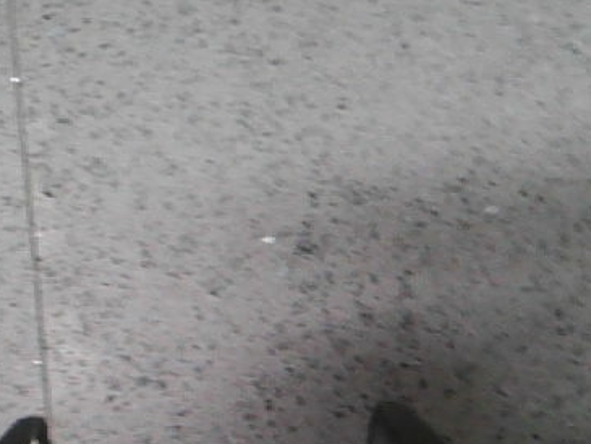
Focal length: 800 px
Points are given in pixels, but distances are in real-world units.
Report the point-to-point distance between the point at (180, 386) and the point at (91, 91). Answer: about 100 mm
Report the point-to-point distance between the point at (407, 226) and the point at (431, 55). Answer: about 55 mm
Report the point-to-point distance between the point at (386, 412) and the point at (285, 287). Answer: about 127 mm
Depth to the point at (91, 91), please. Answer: about 257 mm
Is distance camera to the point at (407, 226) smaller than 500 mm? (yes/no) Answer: yes
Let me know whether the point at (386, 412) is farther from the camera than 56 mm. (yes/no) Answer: yes
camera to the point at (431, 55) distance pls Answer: about 258 mm
